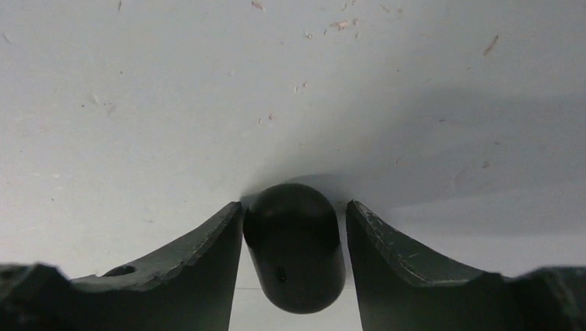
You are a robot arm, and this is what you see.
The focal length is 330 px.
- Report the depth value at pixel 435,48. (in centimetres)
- 12 centimeters
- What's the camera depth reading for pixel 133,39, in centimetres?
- 12 centimeters
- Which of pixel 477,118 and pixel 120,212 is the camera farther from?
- pixel 120,212
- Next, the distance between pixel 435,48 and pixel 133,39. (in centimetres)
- 11 centimeters
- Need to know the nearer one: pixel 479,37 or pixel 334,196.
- pixel 479,37
